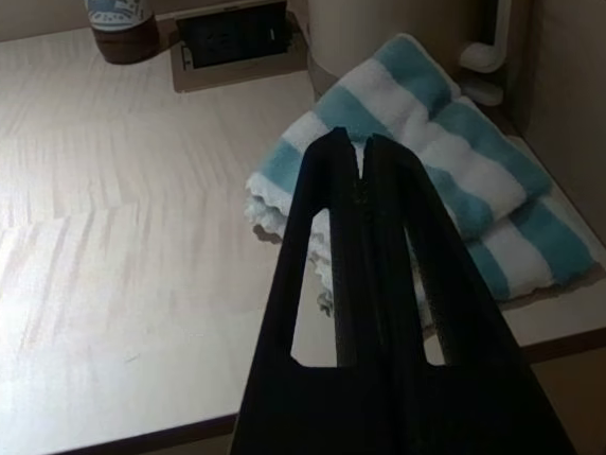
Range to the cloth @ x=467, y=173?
In camera coordinates, the cloth @ x=467, y=173 has a depth of 0.44 meters.
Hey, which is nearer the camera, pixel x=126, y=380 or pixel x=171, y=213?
Of pixel x=171, y=213 and pixel x=126, y=380, the one nearer the lens is pixel x=126, y=380.
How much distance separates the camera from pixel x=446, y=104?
Pixel x=446, y=104 is at a depth of 0.47 meters.
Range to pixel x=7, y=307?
Seen from the camera, pixel x=7, y=307 lies at a depth of 0.47 meters.
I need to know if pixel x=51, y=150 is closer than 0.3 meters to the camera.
No.
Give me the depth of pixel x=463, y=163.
Pixel x=463, y=163 appears at a camera distance of 0.44 meters.
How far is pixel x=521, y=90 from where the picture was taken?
The distance from the camera to pixel x=521, y=90 is 0.52 meters.
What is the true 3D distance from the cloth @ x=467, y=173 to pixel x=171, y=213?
The distance separating the cloth @ x=467, y=173 and pixel x=171, y=213 is roughly 0.22 meters.
